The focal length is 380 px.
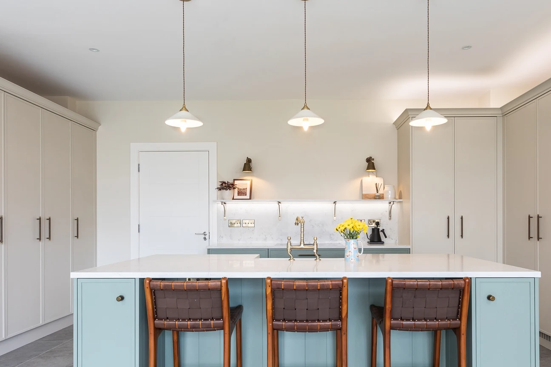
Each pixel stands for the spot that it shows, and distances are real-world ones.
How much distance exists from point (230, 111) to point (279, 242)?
5.77 ft

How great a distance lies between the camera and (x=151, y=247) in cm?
484

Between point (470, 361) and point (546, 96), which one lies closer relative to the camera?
point (470, 361)

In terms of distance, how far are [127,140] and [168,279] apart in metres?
3.38

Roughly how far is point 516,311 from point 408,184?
235 centimetres

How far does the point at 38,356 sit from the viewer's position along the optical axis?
3440mm

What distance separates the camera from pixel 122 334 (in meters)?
2.00

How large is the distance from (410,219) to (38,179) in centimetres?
385

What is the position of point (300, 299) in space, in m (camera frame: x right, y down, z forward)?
(0.13, 0.58, 1.80)

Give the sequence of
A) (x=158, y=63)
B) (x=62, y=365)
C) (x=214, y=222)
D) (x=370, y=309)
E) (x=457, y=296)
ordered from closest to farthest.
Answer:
(x=457, y=296), (x=370, y=309), (x=62, y=365), (x=158, y=63), (x=214, y=222)

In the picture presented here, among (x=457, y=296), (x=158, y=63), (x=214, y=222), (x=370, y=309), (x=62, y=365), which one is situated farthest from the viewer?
(x=214, y=222)

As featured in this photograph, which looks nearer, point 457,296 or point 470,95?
point 457,296

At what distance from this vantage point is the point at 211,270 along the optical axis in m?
2.06

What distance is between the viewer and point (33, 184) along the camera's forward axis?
3889 mm

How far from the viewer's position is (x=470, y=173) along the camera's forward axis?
399 centimetres

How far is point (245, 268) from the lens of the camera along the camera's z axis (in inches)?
83.1

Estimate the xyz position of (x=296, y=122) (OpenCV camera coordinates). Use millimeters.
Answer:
(152, -419, 2665)

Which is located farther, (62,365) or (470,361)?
(62,365)

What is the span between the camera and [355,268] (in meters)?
2.06

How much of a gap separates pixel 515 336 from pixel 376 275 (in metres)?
0.84

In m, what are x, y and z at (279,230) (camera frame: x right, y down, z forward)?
(0.06, 0.60, 4.69)

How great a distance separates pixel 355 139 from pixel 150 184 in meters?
2.63

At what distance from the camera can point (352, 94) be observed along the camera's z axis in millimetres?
4502
